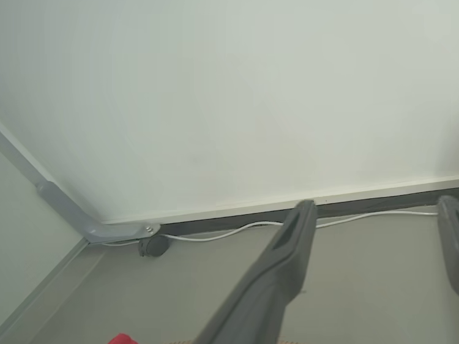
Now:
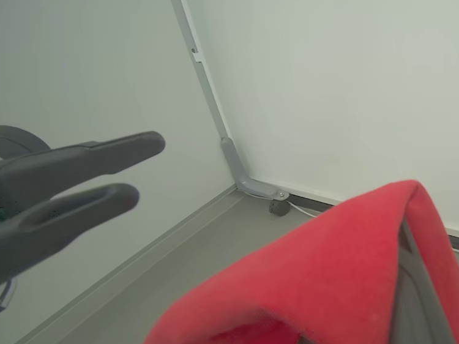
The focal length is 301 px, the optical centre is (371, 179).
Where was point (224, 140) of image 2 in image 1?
[41, 186]
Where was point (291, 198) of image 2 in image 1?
[165, 229]
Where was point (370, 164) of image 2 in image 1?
[242, 150]
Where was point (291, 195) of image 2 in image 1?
[162, 225]
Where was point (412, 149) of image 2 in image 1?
[281, 112]
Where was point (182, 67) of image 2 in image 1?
out of view
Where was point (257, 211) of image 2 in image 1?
[127, 260]
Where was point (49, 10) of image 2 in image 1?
out of view
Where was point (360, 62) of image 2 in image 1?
[170, 17]
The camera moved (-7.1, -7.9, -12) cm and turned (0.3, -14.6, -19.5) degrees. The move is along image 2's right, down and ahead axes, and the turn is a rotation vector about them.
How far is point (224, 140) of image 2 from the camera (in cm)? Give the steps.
Match in image 1: (41, 186)
Lens distortion: too large to triangulate
Depth: about 96.0 cm
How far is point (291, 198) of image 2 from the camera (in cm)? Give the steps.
Match in image 1: (165, 229)
Lens distortion: small
Without the rotation = (165, 229) rotated by (-0.3, 14.6, 19.5) degrees = (257, 173)
Disparity in x = 257 - 291 = -34 px
Pixels from centre = 257 - 371 = -114 px
Depth = (focal length * move right - pixels from centre * move ahead) / disparity = (301 * (-7.1) - (-114) * (-12)) / (-34) = (-2137.1 - 1368) / (-34) = -3505.1 / (-34) = 103.1 cm
